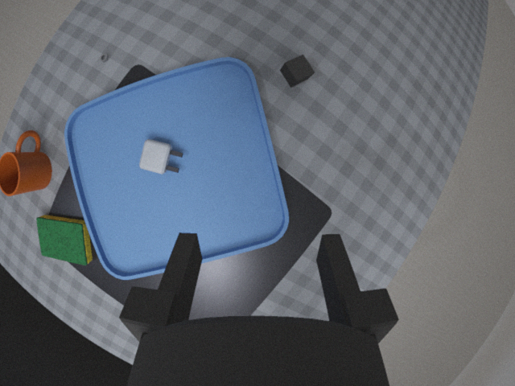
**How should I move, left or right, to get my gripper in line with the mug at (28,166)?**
left

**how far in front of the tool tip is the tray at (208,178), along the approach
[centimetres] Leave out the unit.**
20.6

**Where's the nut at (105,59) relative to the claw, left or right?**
left

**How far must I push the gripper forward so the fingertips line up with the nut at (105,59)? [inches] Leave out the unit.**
10.2

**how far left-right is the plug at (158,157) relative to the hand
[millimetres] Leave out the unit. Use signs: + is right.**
-139

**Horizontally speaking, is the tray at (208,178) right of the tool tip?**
No

